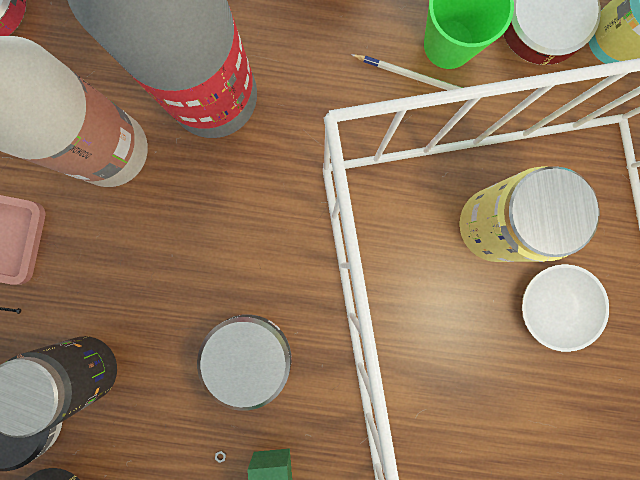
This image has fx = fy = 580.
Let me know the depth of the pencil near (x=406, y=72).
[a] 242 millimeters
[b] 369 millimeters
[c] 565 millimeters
c

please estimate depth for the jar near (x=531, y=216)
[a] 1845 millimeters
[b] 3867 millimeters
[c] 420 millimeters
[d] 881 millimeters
c

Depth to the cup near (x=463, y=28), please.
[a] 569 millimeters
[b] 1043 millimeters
a

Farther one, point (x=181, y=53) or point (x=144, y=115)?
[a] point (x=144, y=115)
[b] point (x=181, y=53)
a

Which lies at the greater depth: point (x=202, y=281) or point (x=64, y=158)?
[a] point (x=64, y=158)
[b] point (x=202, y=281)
b

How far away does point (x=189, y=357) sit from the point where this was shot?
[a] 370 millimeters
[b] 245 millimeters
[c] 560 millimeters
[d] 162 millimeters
c

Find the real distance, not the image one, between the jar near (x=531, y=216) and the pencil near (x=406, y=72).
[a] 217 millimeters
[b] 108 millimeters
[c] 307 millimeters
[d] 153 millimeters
a

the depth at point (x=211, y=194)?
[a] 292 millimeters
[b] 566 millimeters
b

